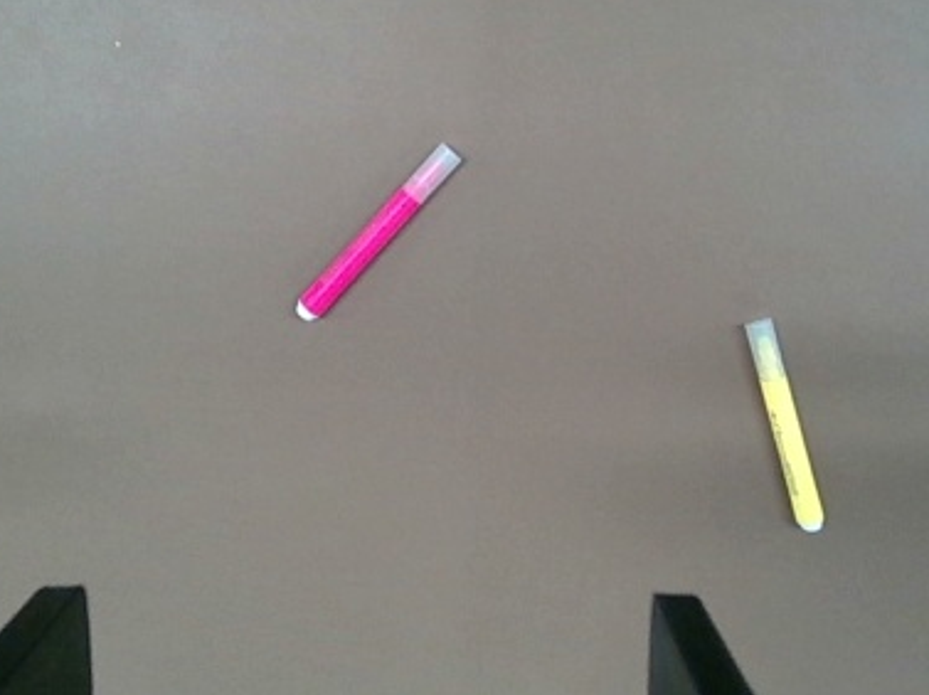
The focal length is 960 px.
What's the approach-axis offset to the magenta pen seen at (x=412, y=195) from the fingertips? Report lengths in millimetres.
407 mm
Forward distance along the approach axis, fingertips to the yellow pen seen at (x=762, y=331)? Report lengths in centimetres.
39.7 cm
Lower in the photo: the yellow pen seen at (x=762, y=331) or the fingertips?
the fingertips
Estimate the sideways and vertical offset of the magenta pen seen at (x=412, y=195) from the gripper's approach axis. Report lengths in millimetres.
3 mm to the left / 55 mm up
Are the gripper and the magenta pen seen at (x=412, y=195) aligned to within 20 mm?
no
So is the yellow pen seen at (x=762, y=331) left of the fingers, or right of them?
right
